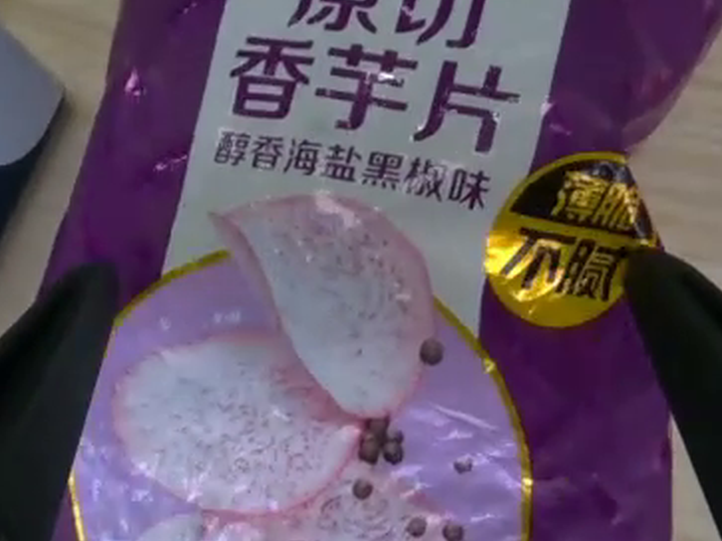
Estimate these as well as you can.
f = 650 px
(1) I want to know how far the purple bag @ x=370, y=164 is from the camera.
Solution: 13.2 centimetres
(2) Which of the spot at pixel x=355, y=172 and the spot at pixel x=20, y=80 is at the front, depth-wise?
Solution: the spot at pixel x=355, y=172
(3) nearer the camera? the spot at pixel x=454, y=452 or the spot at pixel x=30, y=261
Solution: the spot at pixel x=454, y=452
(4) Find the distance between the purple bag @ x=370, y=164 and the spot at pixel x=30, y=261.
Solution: 12.1 centimetres
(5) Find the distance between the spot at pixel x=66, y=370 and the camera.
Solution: 9.2 centimetres
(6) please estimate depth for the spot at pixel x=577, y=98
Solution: 13.6 centimetres
